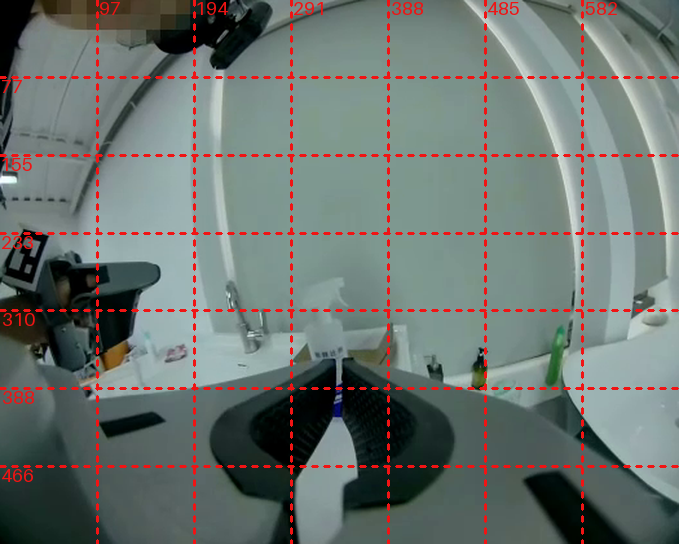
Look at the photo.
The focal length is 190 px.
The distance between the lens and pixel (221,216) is 0.862 metres.
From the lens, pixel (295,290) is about 0.825 metres away.
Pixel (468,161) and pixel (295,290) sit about 0.862 metres from each other.
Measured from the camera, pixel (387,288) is 0.728 metres away.
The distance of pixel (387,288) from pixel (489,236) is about 0.433 metres.
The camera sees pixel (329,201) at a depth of 0.729 metres.
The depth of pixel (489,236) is 0.605 metres.
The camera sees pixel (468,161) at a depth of 0.576 metres.
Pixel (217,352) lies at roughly 0.649 metres from the camera.
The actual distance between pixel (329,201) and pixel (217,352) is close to 0.723 metres.
